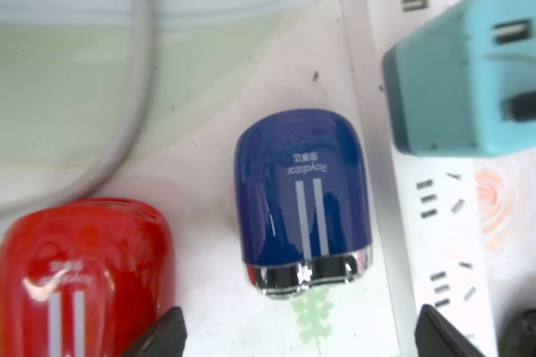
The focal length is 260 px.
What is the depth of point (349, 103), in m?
0.136
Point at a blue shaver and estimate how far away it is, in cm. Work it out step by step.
Location: (300, 176)
Edges: (237, 209), (366, 195)
Size in pixels = sqrt((366 - 237)^2 + (209 - 195)^2) = 130 px
Real size ≈ 5.4 cm
Distance from the camera = focal length * real size / size in pixels = 260 * 5.4 / 130 = 10.8 cm
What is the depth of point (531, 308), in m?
0.171
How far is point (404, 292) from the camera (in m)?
0.135
